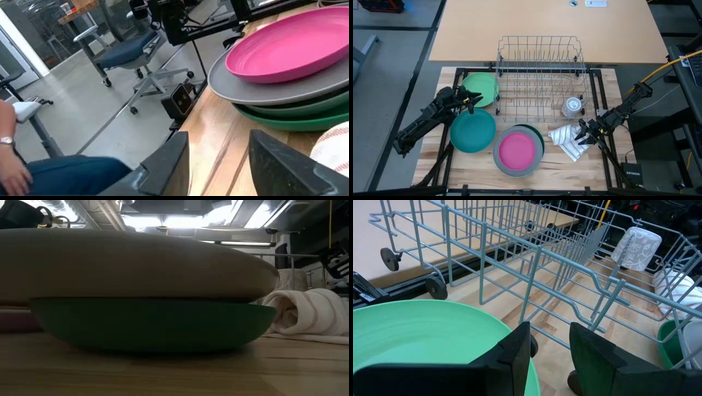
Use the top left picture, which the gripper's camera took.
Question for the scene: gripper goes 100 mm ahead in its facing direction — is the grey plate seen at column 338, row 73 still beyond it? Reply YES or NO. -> YES
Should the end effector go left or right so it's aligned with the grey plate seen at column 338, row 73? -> right
